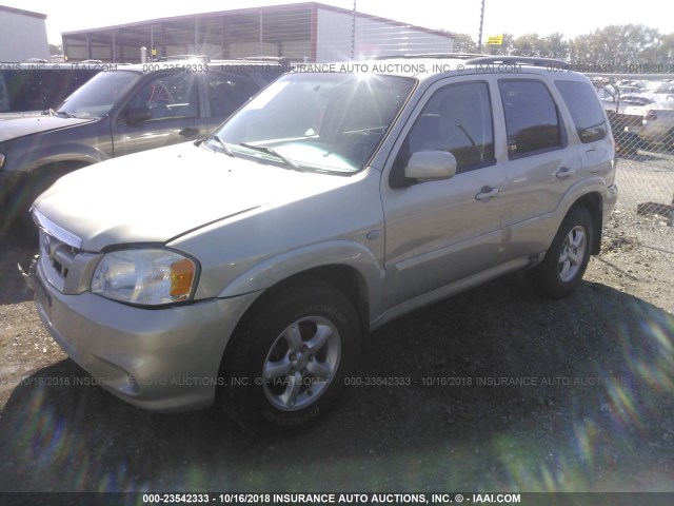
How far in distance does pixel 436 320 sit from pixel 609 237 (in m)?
3.57

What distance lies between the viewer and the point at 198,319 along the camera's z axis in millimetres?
2350

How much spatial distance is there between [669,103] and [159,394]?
16299mm

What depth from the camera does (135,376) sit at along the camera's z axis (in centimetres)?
237

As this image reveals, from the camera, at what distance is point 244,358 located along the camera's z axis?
253 centimetres

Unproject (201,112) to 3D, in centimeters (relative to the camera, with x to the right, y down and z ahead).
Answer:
(-159, -165, 648)

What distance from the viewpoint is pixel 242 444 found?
2.86 meters

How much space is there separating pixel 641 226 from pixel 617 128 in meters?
4.65

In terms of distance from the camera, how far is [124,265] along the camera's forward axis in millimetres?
2424

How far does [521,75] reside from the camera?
4125 mm

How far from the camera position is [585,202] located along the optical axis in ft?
15.8

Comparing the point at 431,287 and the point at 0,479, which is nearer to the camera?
the point at 0,479

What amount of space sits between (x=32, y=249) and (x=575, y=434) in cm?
512

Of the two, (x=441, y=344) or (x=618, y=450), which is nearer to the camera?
(x=618, y=450)

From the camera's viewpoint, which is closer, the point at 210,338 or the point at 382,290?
the point at 210,338

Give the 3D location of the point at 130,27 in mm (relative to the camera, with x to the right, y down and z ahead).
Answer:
(-10943, -11890, 29172)

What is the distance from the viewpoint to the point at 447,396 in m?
3.34

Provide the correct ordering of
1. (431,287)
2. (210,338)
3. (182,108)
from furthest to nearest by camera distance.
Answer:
(182,108) → (431,287) → (210,338)

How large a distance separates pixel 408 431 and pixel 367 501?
0.57 m

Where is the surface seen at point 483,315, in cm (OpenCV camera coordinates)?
(118, 50, 441)

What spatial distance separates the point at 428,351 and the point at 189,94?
434 centimetres

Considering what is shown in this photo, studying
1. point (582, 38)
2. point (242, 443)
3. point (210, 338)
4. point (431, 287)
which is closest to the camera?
point (210, 338)

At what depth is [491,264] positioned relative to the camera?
3916 mm
